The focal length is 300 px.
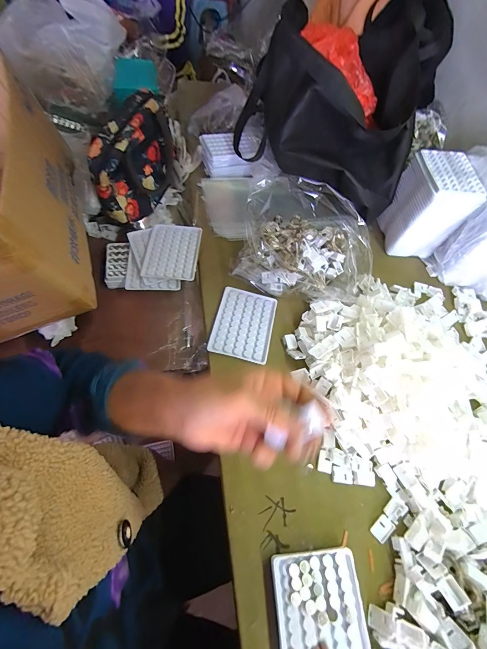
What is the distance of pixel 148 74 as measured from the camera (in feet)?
2.30

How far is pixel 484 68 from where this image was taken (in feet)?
2.23

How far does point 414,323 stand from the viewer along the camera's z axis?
1.515 ft

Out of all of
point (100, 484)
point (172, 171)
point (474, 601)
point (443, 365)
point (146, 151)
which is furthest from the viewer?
point (172, 171)

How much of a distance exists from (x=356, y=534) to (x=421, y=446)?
0.458 ft

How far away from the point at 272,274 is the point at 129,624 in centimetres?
46.5

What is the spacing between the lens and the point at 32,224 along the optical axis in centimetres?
34.0

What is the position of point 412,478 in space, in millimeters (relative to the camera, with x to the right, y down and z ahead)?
(222, 202, 389)

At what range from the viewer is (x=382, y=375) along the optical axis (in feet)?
1.35

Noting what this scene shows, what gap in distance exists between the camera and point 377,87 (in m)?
0.59

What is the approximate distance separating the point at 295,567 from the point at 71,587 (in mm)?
242

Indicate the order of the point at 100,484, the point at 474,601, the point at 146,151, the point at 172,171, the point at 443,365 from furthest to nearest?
the point at 172,171 → the point at 146,151 → the point at 443,365 → the point at 474,601 → the point at 100,484

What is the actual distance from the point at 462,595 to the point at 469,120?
914 millimetres

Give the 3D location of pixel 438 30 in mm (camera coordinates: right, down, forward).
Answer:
(420, -630, 635)

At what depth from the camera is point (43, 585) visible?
6.99 inches

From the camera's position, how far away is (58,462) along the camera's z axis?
234mm

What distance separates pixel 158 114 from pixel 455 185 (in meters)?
0.55

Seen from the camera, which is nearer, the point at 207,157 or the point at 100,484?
the point at 100,484

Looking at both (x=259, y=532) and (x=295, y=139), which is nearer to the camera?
(x=259, y=532)

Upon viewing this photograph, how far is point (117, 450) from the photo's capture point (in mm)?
509

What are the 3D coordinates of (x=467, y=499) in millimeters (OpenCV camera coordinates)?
(291, 227, 385)

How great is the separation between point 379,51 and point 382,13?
0.305ft

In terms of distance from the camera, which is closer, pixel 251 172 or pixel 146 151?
pixel 146 151
